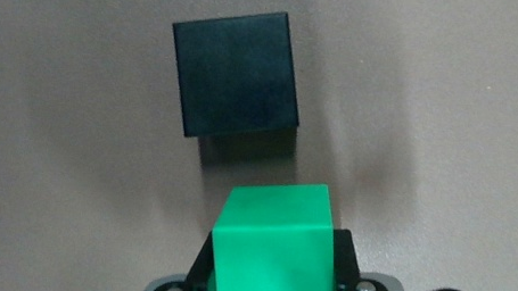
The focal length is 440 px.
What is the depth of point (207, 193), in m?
0.164
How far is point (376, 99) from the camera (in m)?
0.166
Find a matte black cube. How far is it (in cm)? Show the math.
Pixel: (237, 72)
Edge pixels: (230, 18), (241, 132)
Size in pixels = √((241 − 230)² + (132 − 18)²) = 115 px
Physical size ≈ 3.3 cm
Depth = focal length × physical size / size in pixels = 440 × 3.3 / 115 = 12.6 cm
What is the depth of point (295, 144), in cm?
16.5
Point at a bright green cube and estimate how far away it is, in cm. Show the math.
Pixel: (277, 264)
Edge pixels: (215, 263), (333, 260)
Size in pixels = √((333 − 215)² + (263 − 260)²) = 118 px
Physical size ≈ 3.3 cm
Depth = focal length × physical size / size in pixels = 440 × 3.3 / 118 = 12.3 cm
